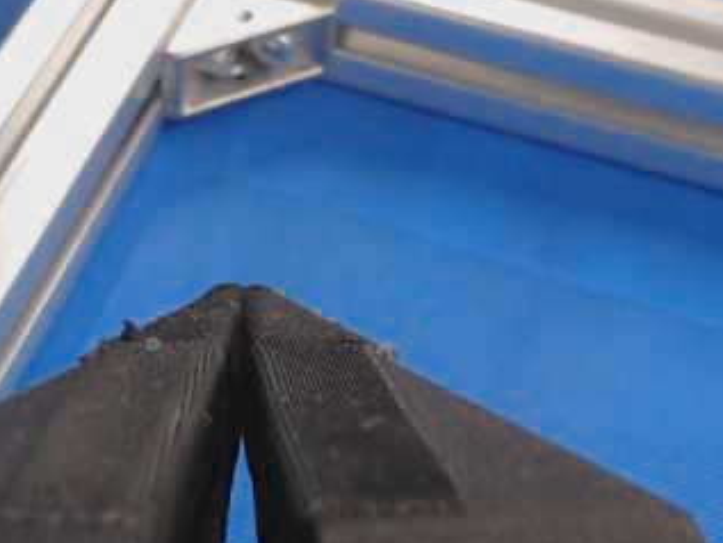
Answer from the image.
(1) depth of the surface at [334, 457]
Roughly is fine.
Solution: about 94 millimeters
(2) What's the depth to the surface at [256, 60]? Roughly is fine.
Solution: about 312 millimeters
(3) Work out how far the surface at [256, 60] is from the surface at [87, 507]. Roughly is fine.
Solution: about 238 millimeters
(4) Which sits in front relative to the camera, the surface at [452, 418] or the surface at [60, 284]?
Solution: the surface at [452, 418]
(5) How far is the surface at [39, 5] beyond the surface at [87, 507] as seen from the camera? Roughly is fine.
Solution: about 215 millimeters
(6) Estimate how far from the lens the surface at [404, 169] is. Roughly is fine.
Solution: about 313 millimeters
(7) How far is it from the surface at [60, 284] over to the surface at [39, 5]? Roughly is fine.
Solution: about 64 millimeters
